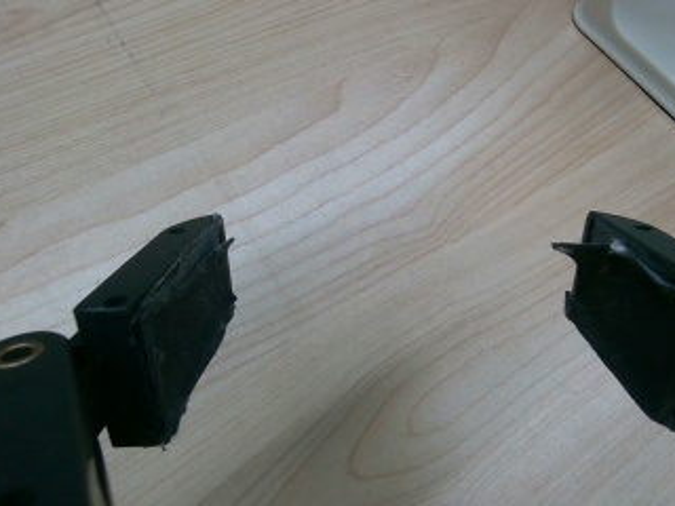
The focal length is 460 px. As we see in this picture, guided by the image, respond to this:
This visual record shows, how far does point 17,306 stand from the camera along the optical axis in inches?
6.07

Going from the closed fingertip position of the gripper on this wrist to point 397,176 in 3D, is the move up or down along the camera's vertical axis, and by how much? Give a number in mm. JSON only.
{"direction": "up", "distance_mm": 26}

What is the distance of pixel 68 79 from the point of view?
19.1 cm

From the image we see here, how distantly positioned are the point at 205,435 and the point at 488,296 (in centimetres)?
10.4

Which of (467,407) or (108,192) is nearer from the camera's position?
(467,407)

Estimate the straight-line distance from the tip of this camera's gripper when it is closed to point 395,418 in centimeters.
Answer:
6.8

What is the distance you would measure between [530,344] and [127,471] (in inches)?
5.22

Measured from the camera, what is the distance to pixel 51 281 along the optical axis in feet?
0.519

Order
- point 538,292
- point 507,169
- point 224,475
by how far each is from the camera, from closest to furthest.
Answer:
point 224,475, point 538,292, point 507,169

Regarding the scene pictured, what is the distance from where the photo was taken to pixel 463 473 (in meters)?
0.138

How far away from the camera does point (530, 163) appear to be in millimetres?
186

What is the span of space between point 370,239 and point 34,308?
113 millimetres

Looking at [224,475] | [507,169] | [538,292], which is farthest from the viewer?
[507,169]

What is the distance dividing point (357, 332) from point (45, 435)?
0.350ft

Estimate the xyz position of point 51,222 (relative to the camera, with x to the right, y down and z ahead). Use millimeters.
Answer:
(-99, -11, 166)

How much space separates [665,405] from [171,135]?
0.583 feet

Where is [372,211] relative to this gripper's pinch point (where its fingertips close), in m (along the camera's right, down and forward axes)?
(0.001, -0.011, 0.066)

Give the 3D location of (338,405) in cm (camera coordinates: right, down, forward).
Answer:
(0.1, 4.8, 14.5)

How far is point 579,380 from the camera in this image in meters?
0.150

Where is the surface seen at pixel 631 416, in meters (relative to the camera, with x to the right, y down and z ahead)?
(0.099, 0.055, 0.146)

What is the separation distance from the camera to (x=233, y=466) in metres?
0.137

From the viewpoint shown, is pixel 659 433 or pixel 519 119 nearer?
pixel 659 433

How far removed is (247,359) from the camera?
150mm

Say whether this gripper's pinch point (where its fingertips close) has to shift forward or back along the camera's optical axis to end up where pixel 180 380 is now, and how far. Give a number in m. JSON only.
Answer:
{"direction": "back", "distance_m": 0.023}

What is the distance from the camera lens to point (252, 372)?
14.8 cm

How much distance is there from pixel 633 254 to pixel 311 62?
161 mm

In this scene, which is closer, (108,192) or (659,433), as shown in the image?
(659,433)
